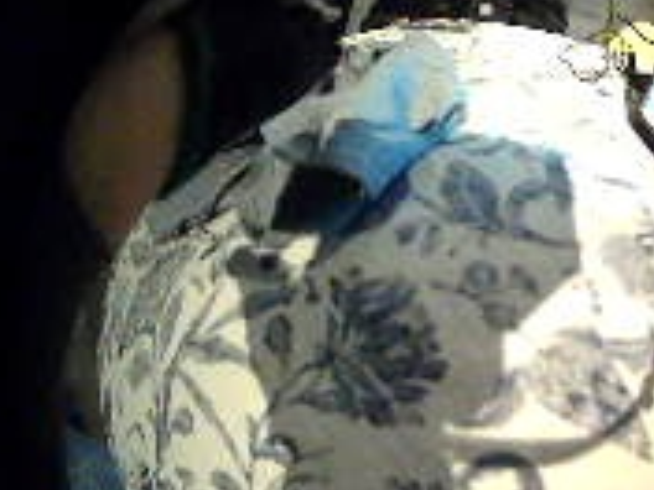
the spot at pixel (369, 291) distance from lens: 6.9in.
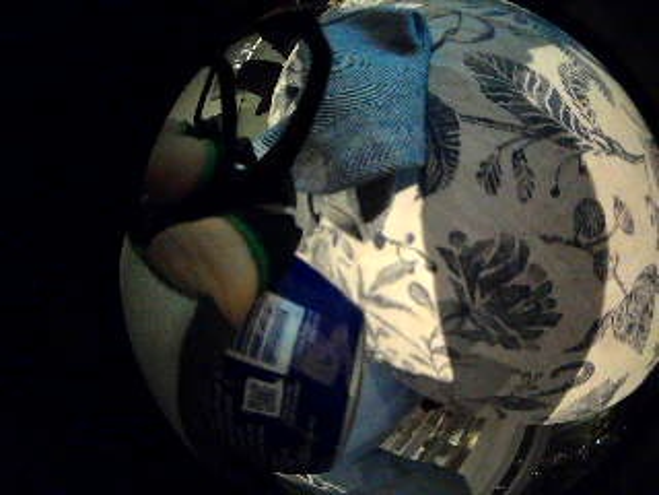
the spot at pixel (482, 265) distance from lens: 3.8in.
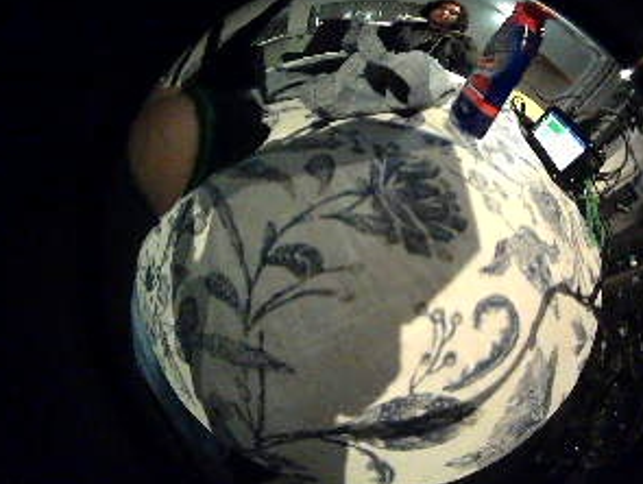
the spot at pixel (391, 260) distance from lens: 3.5in.
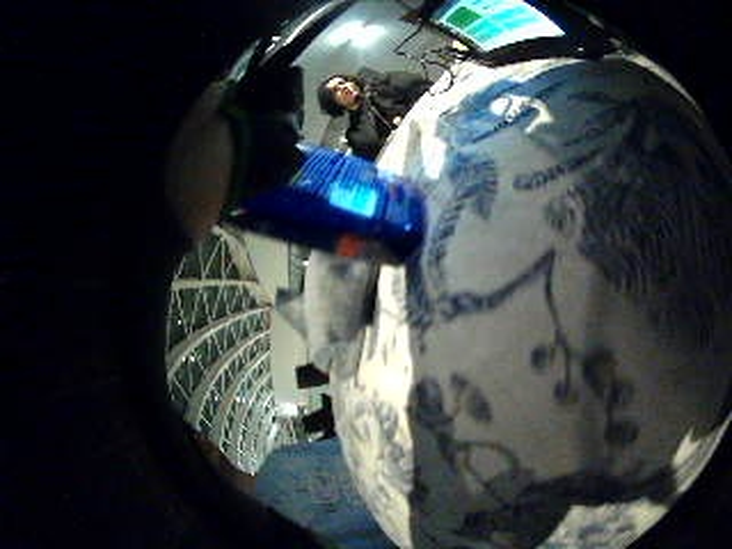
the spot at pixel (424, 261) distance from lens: 4.4in.
